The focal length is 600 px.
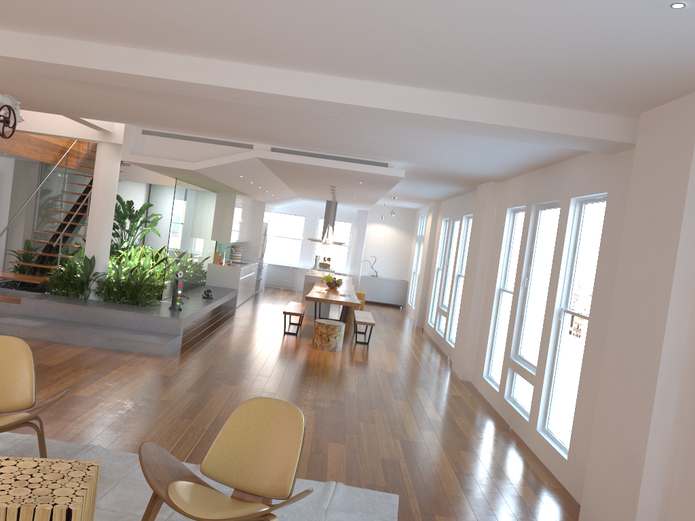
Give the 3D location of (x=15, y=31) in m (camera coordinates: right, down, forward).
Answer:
(-2.25, -1.55, 4.07)

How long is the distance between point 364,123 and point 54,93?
304 centimetres

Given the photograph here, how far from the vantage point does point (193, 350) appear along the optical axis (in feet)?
25.5

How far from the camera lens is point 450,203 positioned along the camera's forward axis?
11.5 metres

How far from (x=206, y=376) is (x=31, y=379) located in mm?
2691

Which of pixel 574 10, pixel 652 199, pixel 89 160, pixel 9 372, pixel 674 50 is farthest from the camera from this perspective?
pixel 89 160

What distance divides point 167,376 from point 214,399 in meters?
0.87

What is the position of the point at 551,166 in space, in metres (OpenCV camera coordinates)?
(2.04, -0.94, 6.03)

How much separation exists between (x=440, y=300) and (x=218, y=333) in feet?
14.0

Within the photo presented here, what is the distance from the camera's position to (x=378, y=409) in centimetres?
620

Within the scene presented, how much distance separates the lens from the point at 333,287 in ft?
37.2

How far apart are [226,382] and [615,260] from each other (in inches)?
160

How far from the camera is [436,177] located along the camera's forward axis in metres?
8.38

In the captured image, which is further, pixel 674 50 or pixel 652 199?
pixel 652 199

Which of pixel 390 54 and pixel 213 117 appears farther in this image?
pixel 213 117

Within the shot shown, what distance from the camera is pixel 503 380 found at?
6656 mm

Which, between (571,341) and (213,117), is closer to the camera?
(571,341)

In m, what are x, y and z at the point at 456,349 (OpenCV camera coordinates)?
(1.57, 1.28, 8.70)

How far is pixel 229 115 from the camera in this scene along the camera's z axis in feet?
18.7

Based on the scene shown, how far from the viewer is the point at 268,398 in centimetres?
349

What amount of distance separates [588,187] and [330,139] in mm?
2621

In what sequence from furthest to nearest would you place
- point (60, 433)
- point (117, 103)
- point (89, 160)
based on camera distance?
point (89, 160) > point (117, 103) > point (60, 433)

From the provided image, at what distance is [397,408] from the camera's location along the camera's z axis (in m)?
6.35
